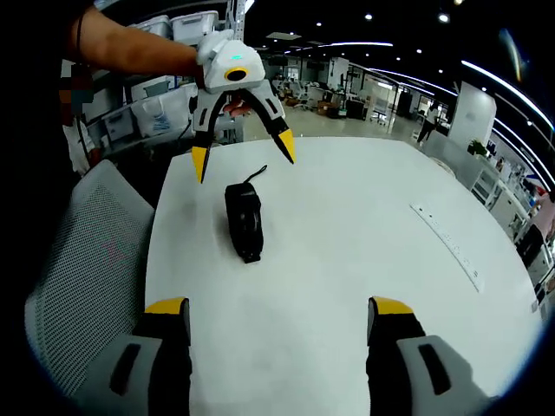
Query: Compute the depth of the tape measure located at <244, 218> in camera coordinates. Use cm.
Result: Roughly 23.1 centimetres.
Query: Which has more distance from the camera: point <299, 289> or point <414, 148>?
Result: Point <414, 148> is the farther one.
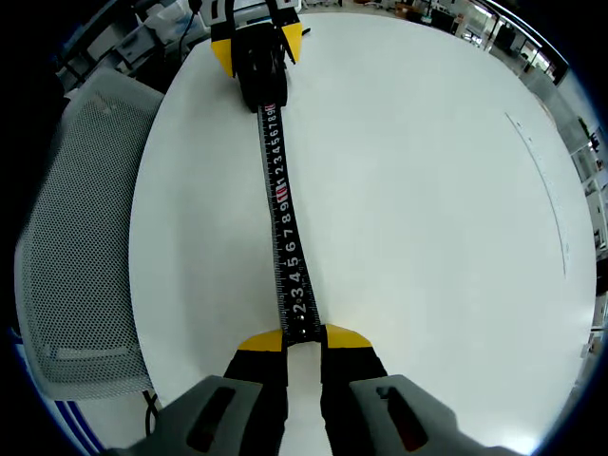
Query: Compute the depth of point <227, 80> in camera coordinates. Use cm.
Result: Roughly 19.8 centimetres.
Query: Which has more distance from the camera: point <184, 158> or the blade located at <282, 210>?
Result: Point <184, 158> is the farther one.
